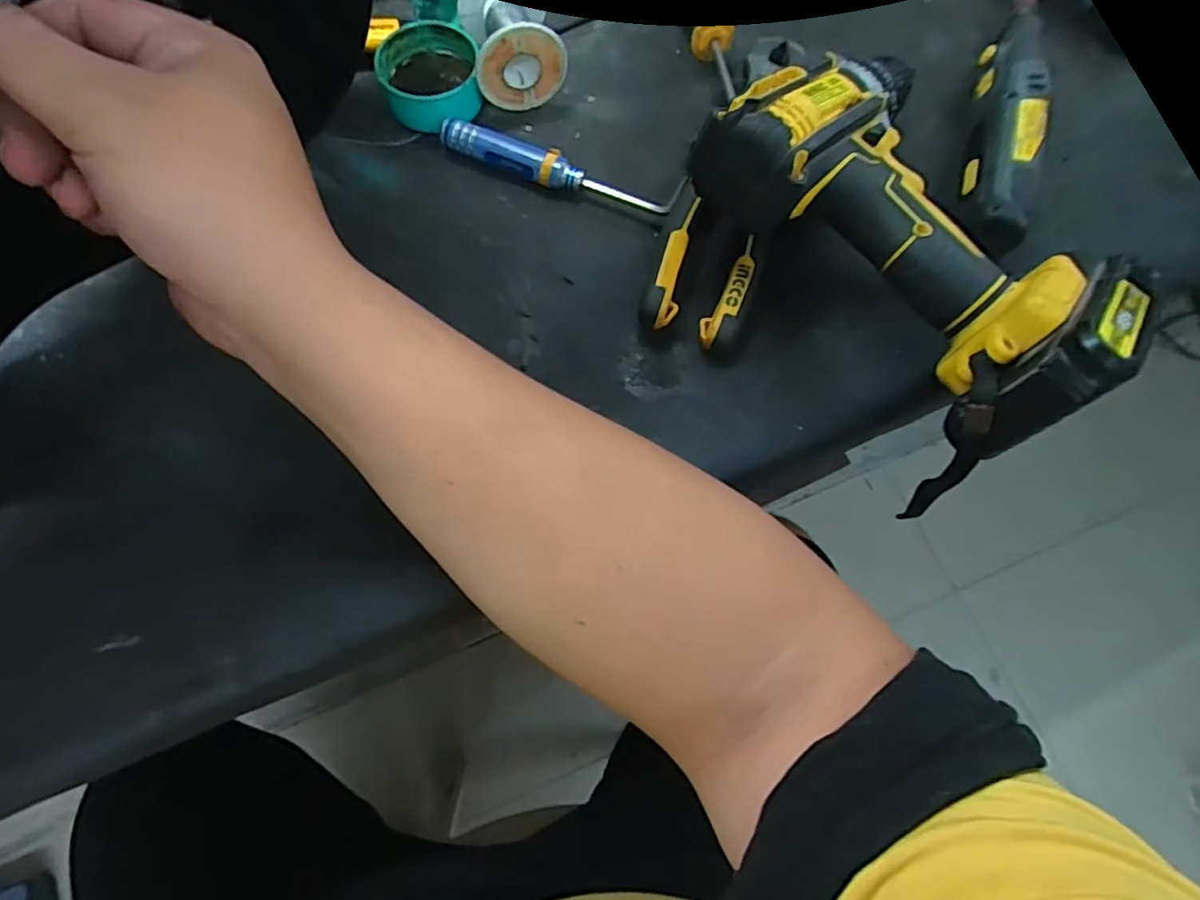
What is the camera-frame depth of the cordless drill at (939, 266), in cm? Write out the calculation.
Edge pixels: (706, 119), (1062, 420)
Real size across the line of sight ≈ 21.9 cm
Size in the image = √((1062 − 706)² + (420 − 119)²) = 466 px
Focal length ≈ 610 px
Depth = focal length × real size / size in the image = 610 × 21.9 / 466 = 28.7 cm
